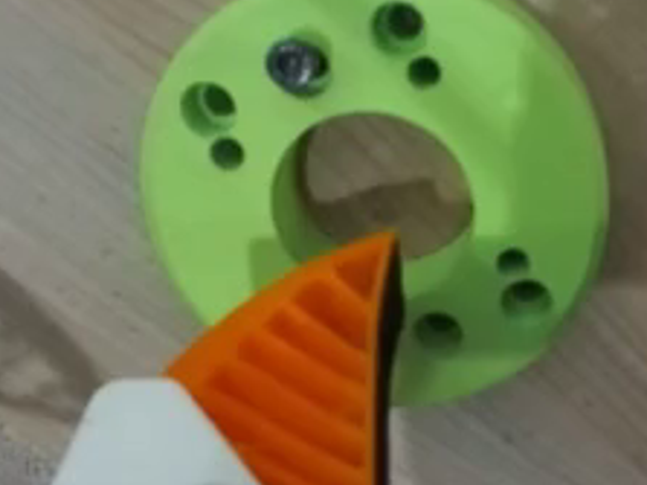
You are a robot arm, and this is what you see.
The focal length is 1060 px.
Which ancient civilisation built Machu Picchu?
The Inca
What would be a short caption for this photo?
Gripper finger over a green disc
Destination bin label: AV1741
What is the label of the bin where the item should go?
AV1741
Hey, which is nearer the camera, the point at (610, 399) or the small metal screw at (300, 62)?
The closer one is the small metal screw at (300, 62).
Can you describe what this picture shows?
An orange ribbed gripper finger with a white base reaches over a bright green ring-shaped part that has several small holes and a metal screw in one of them, on a wooden surface.
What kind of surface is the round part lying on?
A wooden surface
